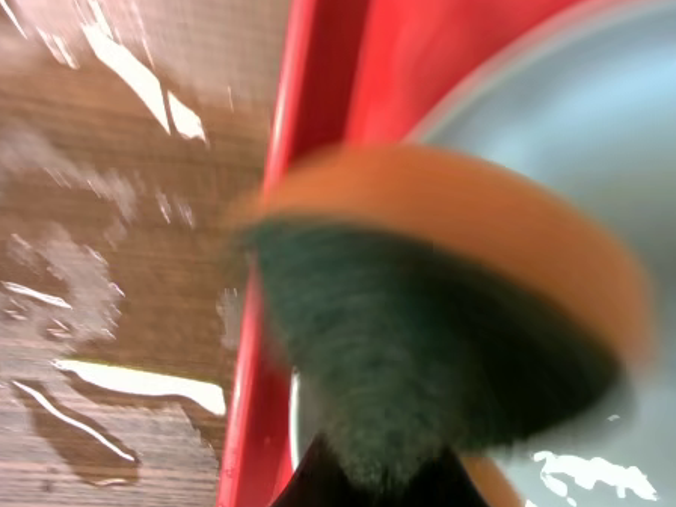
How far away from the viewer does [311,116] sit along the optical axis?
0.106 m

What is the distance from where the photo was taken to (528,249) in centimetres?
10.6

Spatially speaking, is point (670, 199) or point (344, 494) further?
point (670, 199)

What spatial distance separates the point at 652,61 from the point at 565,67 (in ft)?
0.063

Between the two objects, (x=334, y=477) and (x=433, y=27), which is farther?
(x=433, y=27)

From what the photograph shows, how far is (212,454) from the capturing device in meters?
0.136

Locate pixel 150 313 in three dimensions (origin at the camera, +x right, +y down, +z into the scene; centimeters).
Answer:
(-4.6, 1.5, 12.6)

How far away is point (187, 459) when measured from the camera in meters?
0.137

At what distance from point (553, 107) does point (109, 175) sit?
0.101 meters

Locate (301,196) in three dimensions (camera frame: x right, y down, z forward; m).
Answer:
(-0.008, -0.012, 0.107)

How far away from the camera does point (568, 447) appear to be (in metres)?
0.126

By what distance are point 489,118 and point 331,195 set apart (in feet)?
0.127

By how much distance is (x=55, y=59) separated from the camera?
11.1cm

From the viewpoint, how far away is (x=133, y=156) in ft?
0.379

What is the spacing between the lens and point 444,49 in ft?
0.337

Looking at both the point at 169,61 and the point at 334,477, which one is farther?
the point at 169,61
